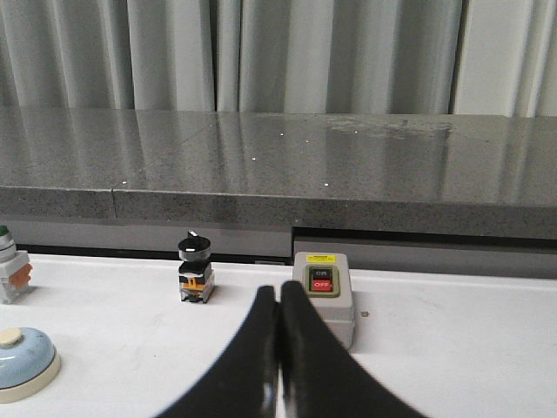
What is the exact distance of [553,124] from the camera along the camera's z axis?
0.943 meters

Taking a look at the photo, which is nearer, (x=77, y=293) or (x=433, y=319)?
(x=433, y=319)

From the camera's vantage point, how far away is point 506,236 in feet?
1.612

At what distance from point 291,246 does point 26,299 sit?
309 mm

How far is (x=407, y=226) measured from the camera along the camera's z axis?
50.3cm

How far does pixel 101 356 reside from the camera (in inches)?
15.40

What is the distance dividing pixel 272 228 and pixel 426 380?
0.245m

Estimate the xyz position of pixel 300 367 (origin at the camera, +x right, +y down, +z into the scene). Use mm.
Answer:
(4, 29, 74)

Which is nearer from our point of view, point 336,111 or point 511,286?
point 511,286

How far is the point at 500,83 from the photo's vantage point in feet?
3.333

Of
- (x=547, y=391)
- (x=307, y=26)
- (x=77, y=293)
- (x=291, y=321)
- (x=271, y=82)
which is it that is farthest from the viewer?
(x=271, y=82)

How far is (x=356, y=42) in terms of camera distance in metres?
1.057

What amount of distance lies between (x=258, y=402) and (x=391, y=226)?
46.4 cm

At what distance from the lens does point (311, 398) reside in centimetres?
6.5

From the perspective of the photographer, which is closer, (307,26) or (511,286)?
(511,286)

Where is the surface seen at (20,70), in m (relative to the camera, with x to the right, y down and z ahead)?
(-0.667, -0.336, 1.130)

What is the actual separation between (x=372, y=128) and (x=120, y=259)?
57.6 cm

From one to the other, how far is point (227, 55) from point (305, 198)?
65.6 centimetres

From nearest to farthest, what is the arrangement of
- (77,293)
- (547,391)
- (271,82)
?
(547,391) < (77,293) < (271,82)

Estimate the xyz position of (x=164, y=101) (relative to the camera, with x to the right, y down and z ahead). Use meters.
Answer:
(-0.295, -0.259, 1.143)

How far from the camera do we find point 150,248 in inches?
22.43

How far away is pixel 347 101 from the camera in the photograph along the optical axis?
111.8 centimetres

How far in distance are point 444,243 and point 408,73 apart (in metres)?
0.649
